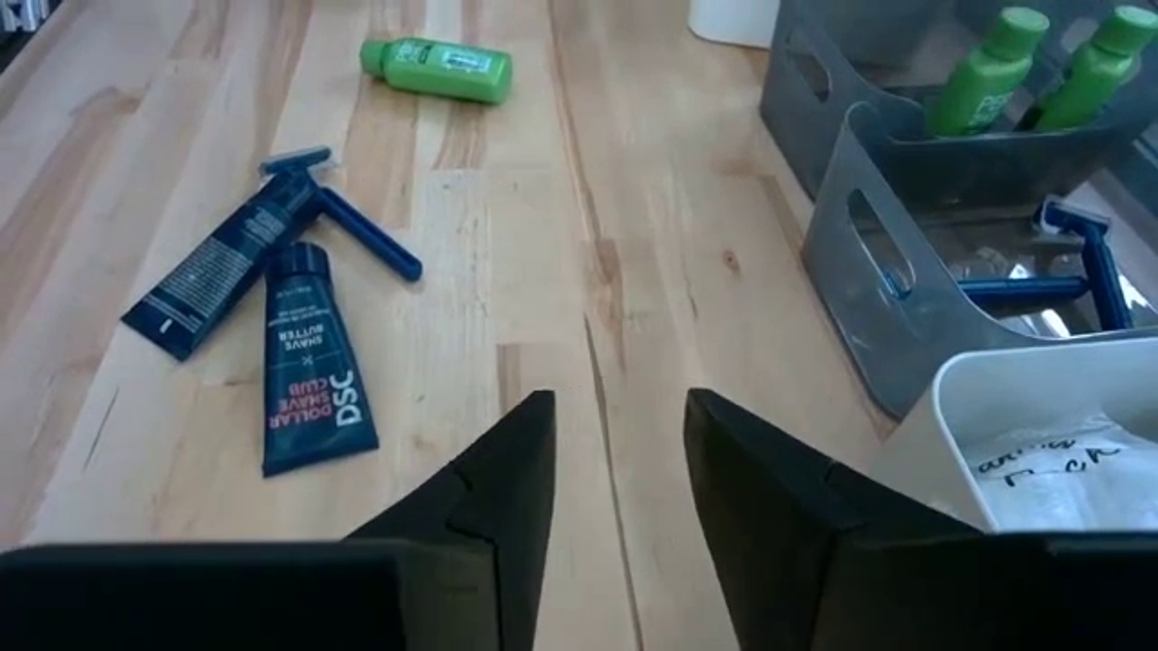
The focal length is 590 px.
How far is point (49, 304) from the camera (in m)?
0.280
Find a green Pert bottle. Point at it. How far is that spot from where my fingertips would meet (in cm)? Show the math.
Where the fingertips would meet: pixel (634, 422), depth ≈ 10.9 cm
Green Pert bottle: pixel (987, 78), depth ≈ 30.3 cm
Ahead = object depth − fingertip depth = 30.3 − 10.9 = 19.4 cm
Right of the fingertips ≈ 20.3 cm
Down from the fingertips ≈ -14.5 cm
Straight-line distance = √(ahead² + right² + down²) = √(19.4² + 20.3² + (-14.5)²) = 31.6 cm
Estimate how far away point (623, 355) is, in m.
0.281
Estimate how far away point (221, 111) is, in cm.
37.6
